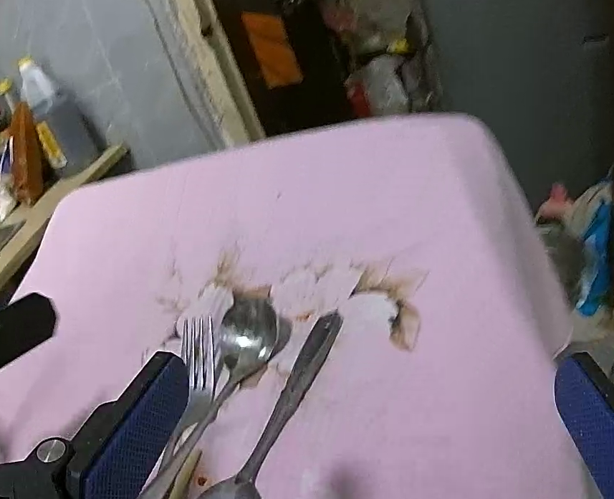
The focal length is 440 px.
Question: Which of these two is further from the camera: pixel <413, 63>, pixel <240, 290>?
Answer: pixel <413, 63>

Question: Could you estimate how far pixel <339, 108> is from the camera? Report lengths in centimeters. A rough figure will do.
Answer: 149

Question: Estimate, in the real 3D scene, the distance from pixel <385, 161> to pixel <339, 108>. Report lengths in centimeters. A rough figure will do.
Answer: 121

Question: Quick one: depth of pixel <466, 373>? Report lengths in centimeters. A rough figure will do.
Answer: 19

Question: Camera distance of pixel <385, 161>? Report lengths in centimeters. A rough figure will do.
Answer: 35

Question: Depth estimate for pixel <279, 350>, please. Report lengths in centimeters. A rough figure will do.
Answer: 24

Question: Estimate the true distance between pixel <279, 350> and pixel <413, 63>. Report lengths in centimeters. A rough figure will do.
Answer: 156

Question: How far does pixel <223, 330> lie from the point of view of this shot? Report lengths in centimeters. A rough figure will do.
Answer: 26

